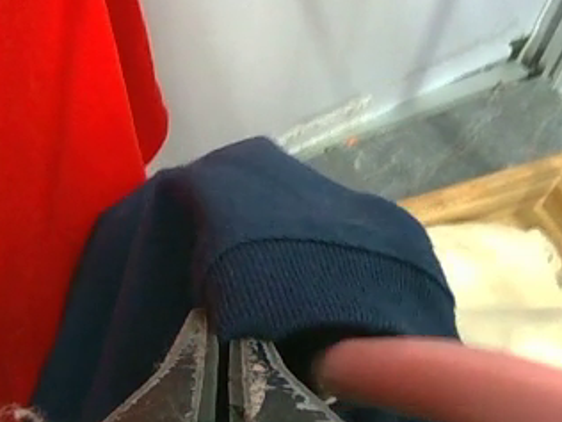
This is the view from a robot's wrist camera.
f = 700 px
How far off is the point at (287, 89) from whoever took this picture? No need to be exact. Tell me briefly.
Answer:
It's roughly 53 centimetres from the lens.
Now find how far the point at (271, 194) is from the point at (31, 280). No need to be exact. Tell me briefly.
Answer:
Around 10 centimetres, point to point.
How far away from the viewer does the point at (367, 244) sit? No need to be exact. Tell me briefly.
Answer:
14 centimetres from the camera.
Compute the depth of the point at (271, 194) in camera coordinates. No need to be exact. Tell me briefly.
Answer:
It's roughly 16 centimetres from the lens.
